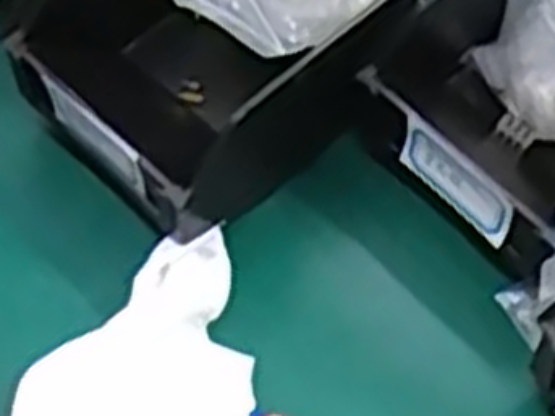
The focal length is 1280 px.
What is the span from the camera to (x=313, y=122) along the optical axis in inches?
19.08

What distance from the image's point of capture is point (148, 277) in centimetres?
46.3

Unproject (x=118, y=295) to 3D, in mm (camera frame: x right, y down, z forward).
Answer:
(-57, 31, 461)

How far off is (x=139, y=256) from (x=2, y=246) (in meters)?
0.058

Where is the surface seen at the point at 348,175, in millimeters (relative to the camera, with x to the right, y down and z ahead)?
(29, -13, 517)

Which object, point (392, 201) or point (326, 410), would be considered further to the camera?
point (392, 201)

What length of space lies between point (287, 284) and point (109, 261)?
0.067m

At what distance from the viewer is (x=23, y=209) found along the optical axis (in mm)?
504

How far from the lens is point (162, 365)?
1.472ft

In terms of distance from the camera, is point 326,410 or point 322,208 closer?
point 326,410

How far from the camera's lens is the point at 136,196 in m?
0.472

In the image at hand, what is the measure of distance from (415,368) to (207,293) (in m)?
0.082

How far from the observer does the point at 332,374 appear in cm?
46.5

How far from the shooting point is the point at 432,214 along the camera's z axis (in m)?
0.515

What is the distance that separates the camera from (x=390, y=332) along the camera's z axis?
0.485 m

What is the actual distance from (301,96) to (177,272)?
0.078 meters

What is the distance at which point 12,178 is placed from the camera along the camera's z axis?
1.688ft

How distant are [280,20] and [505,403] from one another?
0.535ft

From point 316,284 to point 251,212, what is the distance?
3.7cm

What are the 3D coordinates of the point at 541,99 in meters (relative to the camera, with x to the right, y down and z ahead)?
(0.100, -0.041, 0.483)
